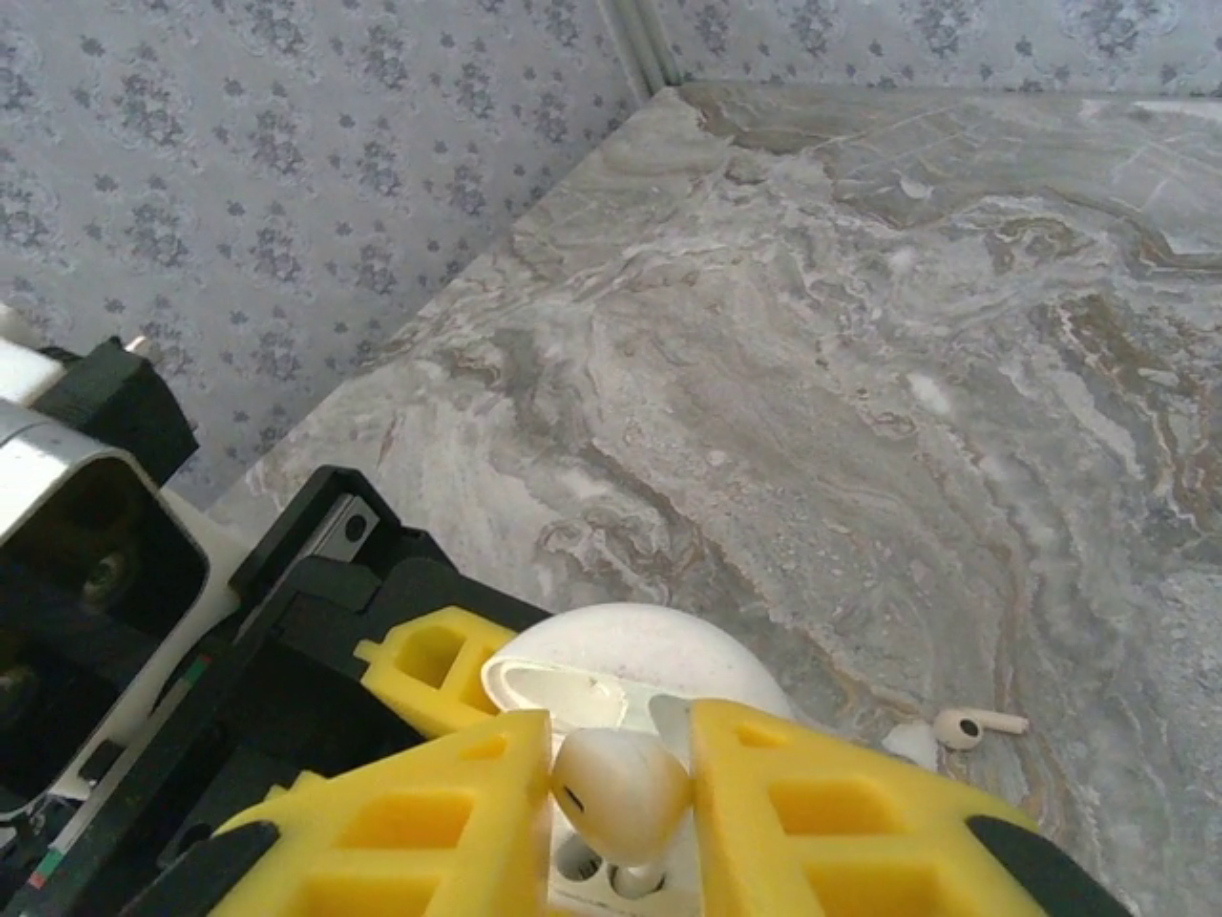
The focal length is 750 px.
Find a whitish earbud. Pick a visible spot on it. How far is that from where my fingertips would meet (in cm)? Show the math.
Where the fingertips would meet: at (622, 741), depth ≈ 9.3 cm
Whitish earbud: at (621, 788), depth ≈ 8.4 cm
Ahead = object depth − fingertip depth = 8.4 − 9.3 = -0.9 cm
Right of the fingertips ≈ 0.0 cm
Down from the fingertips ≈ 0.2 cm
Straight-line distance = √(ahead² + right² + down²) = √((-0.9)² + 0.0² + 0.2²) = 0.9 cm
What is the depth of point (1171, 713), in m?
0.256
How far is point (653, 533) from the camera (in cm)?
39.8
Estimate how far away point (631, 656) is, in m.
0.103
